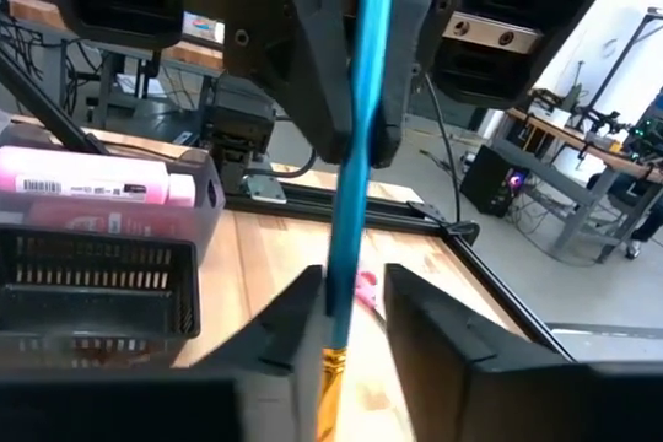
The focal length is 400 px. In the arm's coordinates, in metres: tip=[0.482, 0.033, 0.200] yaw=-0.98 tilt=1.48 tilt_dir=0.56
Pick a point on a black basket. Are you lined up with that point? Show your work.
Black basket: at (58, 300)
Going straight down, the gripper lands: below the picture
Offset right in the picture ≈ -0.184 m
Offset up in the picture ≈ 0.171 m
Picture right, in the arm's axes = (cos(yaw), sin(yaw)) = (cos(-0.98), sin(-0.98)) = (0.557, -0.830)
Picture up, in the arm's axes = (-sin(yaw), cos(yaw)) = (0.830, 0.557)
Move = offset right × picture right + offset up × picture up = -0.184 × (0.557, -0.830) + 0.171 × (0.830, 0.557) = (0.039, 0.248) m
New position = tip + move = (0.482, 0.033) + (0.039, 0.248) = (0.521, 0.281) m
Length of the move = √(0.039² + 0.248²) = 0.251 m
Lined up (within 0.02 m)? 0.251 ≥ 0.02, so no
